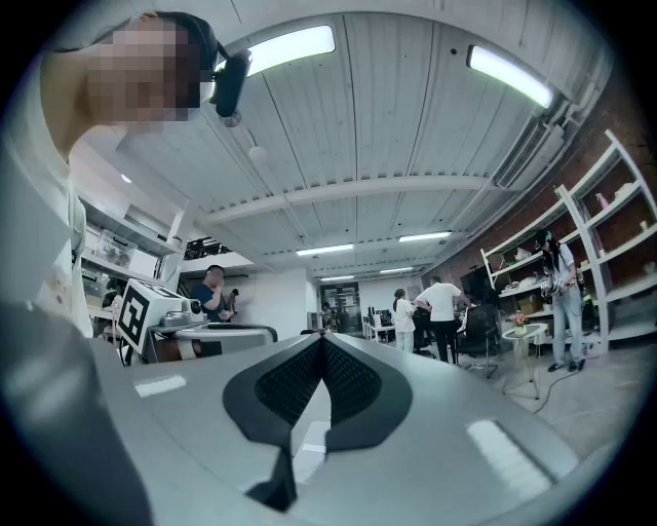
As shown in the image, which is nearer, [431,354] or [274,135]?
[274,135]

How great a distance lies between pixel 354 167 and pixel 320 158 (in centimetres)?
47.8

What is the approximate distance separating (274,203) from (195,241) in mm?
5973

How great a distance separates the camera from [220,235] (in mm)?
2911

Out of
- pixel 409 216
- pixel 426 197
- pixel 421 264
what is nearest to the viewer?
pixel 426 197

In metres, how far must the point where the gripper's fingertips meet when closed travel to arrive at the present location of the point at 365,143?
2.09

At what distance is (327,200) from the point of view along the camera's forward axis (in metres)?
2.52

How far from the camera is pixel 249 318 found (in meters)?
5.04

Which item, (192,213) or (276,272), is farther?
(276,272)

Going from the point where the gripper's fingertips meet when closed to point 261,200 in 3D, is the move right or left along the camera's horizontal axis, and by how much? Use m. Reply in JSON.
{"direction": "left", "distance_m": 1.033}

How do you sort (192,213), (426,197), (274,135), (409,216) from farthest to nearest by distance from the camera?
(409,216)
(426,197)
(192,213)
(274,135)

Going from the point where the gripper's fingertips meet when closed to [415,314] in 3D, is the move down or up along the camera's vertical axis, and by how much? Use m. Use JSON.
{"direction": "down", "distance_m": 1.126}

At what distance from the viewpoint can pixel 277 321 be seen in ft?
16.19

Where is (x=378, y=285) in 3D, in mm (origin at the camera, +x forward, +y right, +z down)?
(5696, 1978, 980)

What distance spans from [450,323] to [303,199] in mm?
3018

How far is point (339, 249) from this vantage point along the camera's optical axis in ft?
10.71

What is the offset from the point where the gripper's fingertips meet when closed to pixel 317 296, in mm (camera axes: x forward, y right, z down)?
(5716, -319, 1362)

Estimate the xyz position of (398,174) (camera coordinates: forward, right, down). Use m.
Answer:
(1.987, 1.061, -1.247)

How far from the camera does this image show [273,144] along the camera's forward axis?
1507 mm

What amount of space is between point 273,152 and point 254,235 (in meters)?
2.23

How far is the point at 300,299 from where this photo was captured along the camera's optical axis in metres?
5.09

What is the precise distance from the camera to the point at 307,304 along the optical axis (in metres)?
5.08

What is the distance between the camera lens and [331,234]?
3622mm

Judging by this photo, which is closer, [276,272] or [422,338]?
[422,338]

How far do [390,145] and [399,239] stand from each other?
6.481 feet

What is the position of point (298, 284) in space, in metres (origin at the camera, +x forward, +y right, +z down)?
(5.253, -0.965, 0.851)

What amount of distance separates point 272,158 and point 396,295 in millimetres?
3352
